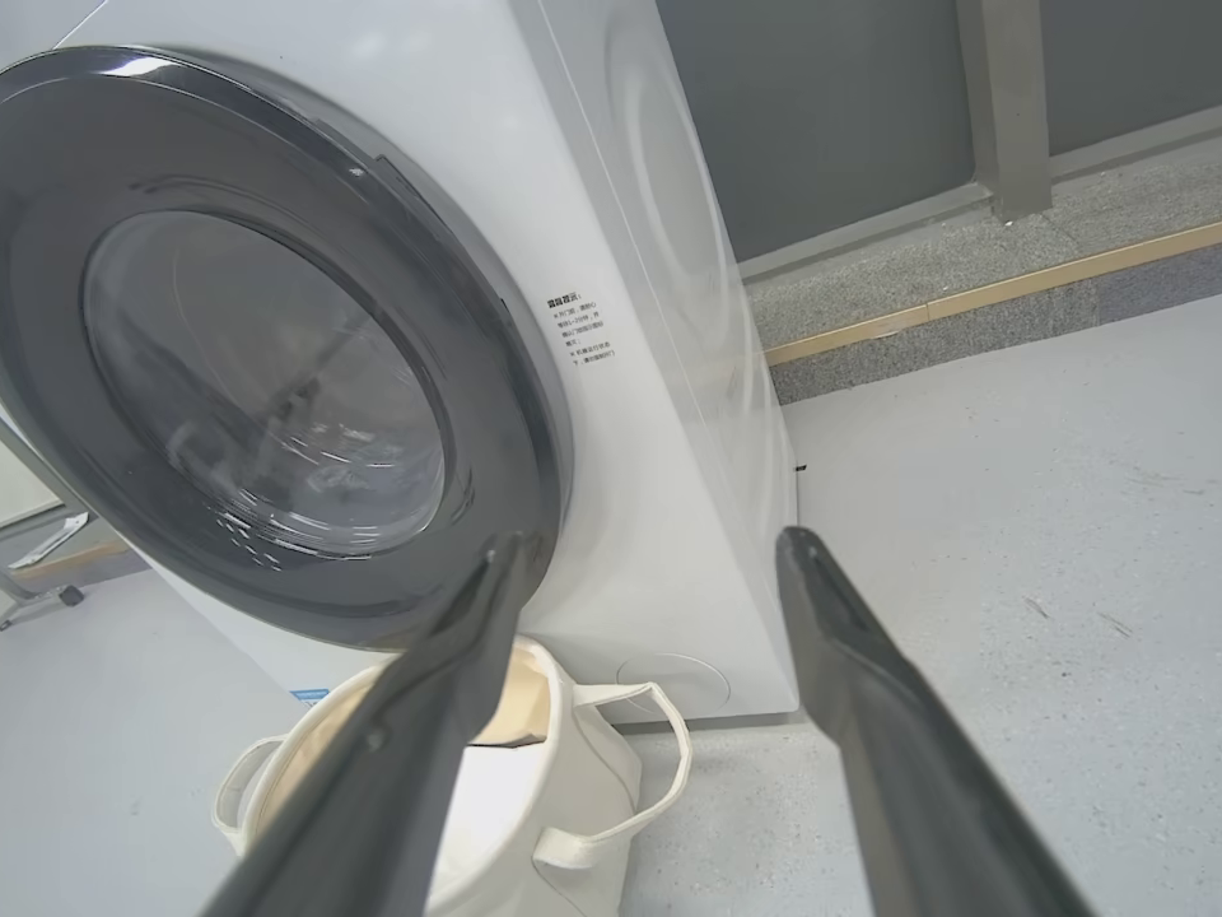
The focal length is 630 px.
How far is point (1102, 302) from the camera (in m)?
0.93
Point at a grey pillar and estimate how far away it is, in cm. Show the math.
Location: (1002, 46)
Opposite edges: (971, 111), (1045, 105)
Apparent size = √((1045 − 971)² + (111 − 105)²) = 74 px
Real size ≈ 11.3 cm
Distance from the camera = focal length × real size / apparent size = 630 × 11.3 / 74 = 96.2 cm
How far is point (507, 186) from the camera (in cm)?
35.3
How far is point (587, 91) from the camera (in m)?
0.37
